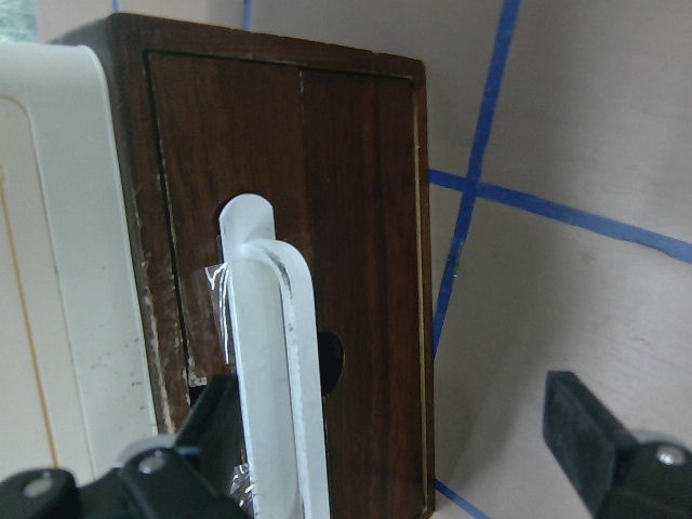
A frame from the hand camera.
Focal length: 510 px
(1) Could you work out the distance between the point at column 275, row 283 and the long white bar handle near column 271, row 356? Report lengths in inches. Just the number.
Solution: 1.4
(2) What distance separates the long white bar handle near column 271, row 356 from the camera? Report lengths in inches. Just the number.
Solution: 9.7
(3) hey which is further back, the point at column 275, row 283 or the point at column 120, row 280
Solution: point at column 275, row 283
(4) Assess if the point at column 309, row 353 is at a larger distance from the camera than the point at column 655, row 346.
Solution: No
